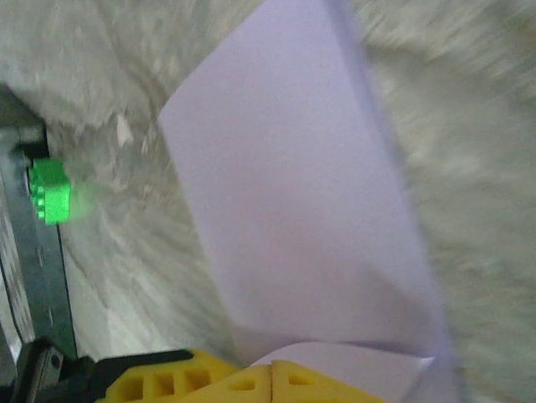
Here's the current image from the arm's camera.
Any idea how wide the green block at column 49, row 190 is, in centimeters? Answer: 3.5 cm
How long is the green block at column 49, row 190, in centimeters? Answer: 5.8 cm
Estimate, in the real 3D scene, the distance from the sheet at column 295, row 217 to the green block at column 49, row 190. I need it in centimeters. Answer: 27.3 cm
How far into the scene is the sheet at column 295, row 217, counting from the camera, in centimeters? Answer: 12.4 cm
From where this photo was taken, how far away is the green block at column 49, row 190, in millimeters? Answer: 317 mm
